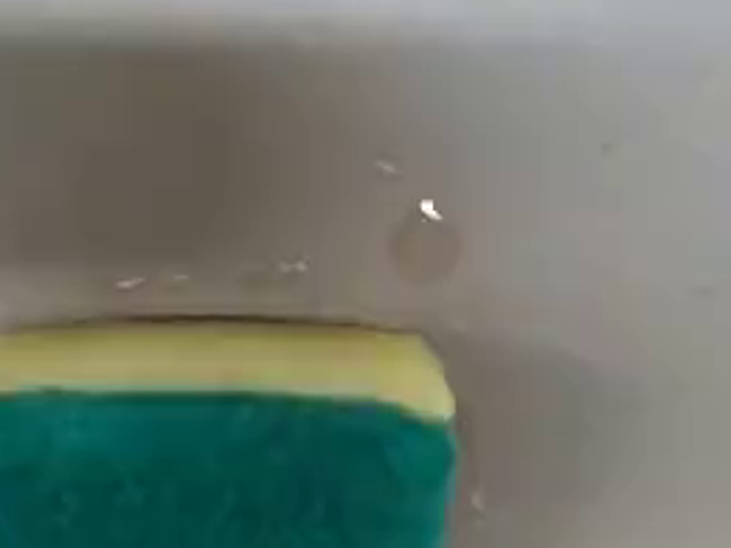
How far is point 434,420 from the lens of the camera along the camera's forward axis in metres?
0.12

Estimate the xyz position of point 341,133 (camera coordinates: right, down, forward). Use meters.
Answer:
(-0.003, -0.018, 0.145)

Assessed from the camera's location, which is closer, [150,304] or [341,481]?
[341,481]

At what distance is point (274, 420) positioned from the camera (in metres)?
0.12

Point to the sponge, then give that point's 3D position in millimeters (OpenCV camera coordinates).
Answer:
[164, 521], at (-22, 27, 118)

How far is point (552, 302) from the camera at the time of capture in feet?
0.50

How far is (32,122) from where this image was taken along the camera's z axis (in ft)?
0.46

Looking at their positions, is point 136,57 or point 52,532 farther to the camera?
point 136,57

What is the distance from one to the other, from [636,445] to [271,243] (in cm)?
6.0

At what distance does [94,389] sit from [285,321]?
0.115 feet

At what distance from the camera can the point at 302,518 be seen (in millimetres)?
121

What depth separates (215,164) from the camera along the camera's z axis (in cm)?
14.4

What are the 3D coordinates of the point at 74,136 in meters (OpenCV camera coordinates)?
(-0.038, -0.018, 0.141)

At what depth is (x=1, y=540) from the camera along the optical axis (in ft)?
0.38

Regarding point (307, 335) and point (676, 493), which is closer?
point (307, 335)

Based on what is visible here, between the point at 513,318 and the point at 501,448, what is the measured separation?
0.063ft

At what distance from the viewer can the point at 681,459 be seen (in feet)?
0.53
